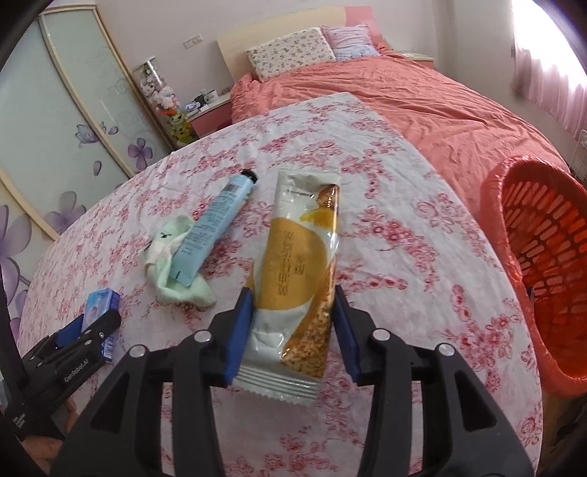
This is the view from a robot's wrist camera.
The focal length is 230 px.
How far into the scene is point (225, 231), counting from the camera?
18.6 cm.

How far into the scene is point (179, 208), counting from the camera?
22.9 cm.

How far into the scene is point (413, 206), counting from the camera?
14.9 cm.

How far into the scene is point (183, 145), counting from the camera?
188.1 cm.

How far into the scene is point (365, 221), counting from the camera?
15.4 cm.

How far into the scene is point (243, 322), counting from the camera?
9.2 cm.

